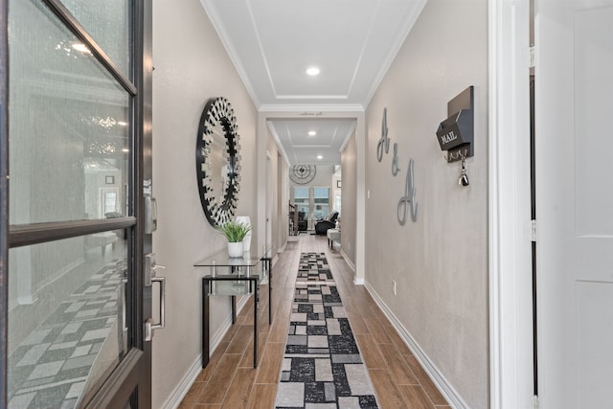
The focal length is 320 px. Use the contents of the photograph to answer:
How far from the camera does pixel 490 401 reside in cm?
142

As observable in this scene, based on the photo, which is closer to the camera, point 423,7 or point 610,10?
point 610,10

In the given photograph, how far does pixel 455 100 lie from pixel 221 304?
2296 millimetres

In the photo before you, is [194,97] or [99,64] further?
[194,97]

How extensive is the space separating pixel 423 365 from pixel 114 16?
8.05ft

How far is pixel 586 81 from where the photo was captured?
121cm

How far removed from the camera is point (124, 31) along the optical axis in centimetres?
82

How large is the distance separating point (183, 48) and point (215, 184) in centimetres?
99

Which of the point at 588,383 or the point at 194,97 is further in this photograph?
the point at 194,97

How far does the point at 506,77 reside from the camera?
137 centimetres

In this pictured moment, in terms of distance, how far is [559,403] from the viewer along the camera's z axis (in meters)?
1.25

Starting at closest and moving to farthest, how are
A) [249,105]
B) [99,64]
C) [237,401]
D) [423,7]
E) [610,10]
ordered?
1. [99,64]
2. [610,10]
3. [237,401]
4. [423,7]
5. [249,105]

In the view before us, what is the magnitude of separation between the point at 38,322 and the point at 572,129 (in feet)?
5.65

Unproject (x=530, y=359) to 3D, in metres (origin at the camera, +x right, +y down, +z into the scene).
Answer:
(0.96, 0.66, 1.36)

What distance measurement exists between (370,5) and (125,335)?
2546mm

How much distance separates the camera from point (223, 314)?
274 cm

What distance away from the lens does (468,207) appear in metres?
1.62

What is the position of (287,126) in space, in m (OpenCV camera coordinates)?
(-0.36, -1.47, 6.02)

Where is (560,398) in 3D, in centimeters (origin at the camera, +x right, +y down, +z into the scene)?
(100, 77, 125)

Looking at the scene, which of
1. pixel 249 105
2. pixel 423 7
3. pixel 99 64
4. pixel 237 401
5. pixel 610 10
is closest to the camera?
pixel 99 64

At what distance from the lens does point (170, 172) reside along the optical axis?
1.75 metres

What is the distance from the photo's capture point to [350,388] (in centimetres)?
193

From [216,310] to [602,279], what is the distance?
2.36m
